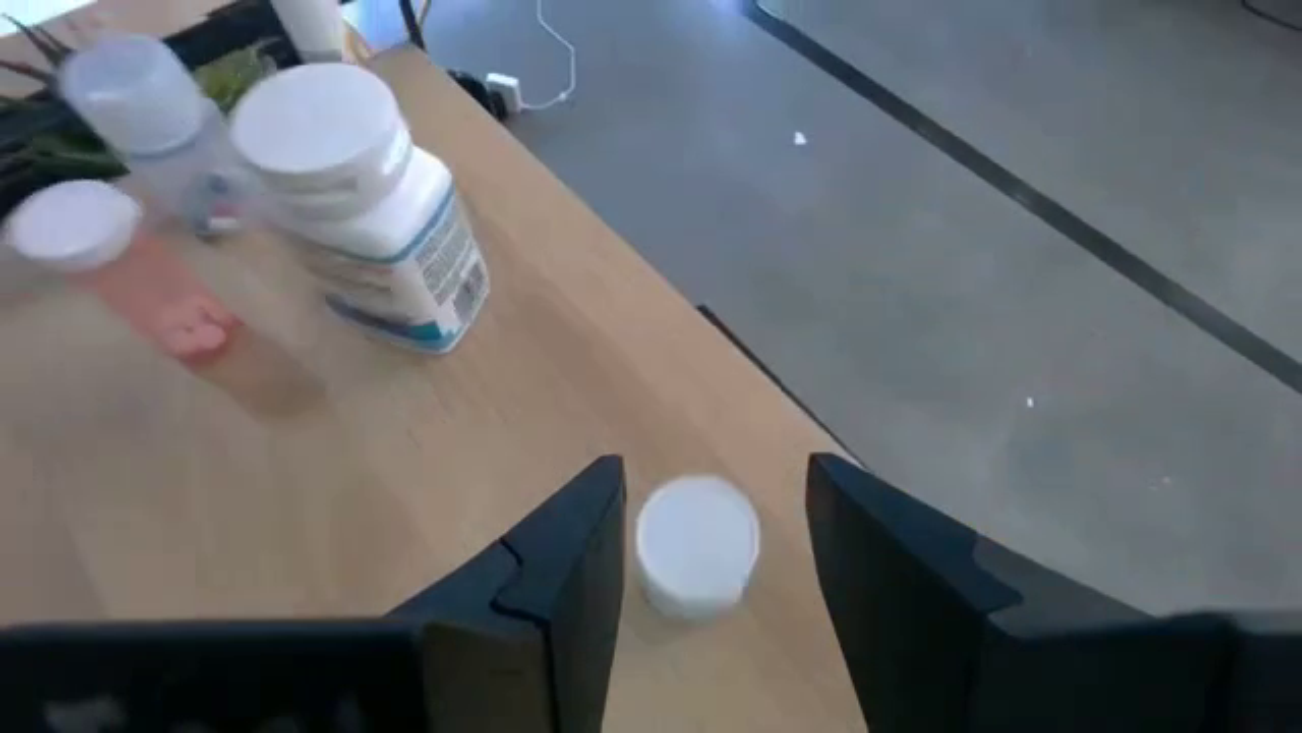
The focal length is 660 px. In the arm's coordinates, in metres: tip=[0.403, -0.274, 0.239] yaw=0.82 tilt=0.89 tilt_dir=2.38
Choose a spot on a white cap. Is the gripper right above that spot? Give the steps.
White cap: at (698, 522)
Spot straight below the gripper: (715, 537)
Error right in the image ≈ -0.004 m
Error up in the image ≈ 0.003 m
Image right, in the arm's axes = (cos(yaw), sin(yaw)) = (cos(0.82), sin(0.82)) = (0.682, 0.731)
Image up, in the arm's axes = (-sin(yaw), cos(yaw)) = (-0.731, 0.682)
Move = error right * image right + error up * image up = -0.004 * (0.682, 0.731) + 0.003 * (-0.731, 0.682) = (-0.005, -0.001) m
Target = tip + move = (0.403, -0.274) + (-0.005, -0.001) = (0.398, -0.275) m
Distance to move = sqrt((-0.005)^2 + (-0.001)^2) = 0.005 m
Lined up (within 0.02 m)? 0.005 < 0.02, so yes
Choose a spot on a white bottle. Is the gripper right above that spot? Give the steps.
White bottle: at (363, 204)
Spot straight below the gripper: (715, 537)
Error right in the image ≈ -0.087 m
Error up in the image ≈ 0.080 m
Image right, in the arm's axes = (cos(yaw), sin(yaw)) = (cos(0.82), sin(0.82)) = (0.682, 0.731)
Image up, in the arm's axes = (-sin(yaw), cos(yaw)) = (-0.731, 0.682)
Move = error right * image right + error up * image up = -0.087 * (0.682, 0.731) + 0.080 * (-0.731, 0.682) = (-0.118, -0.009) m
Target = tip + move = (0.403, -0.274) + (-0.118, -0.009) = (0.285, -0.283) m
Distance to move = sqrt((-0.118)^2 + (-0.009)^2) = 0.118 m
Lined up (within 0.02 m)? 0.118 >= 0.02, so no
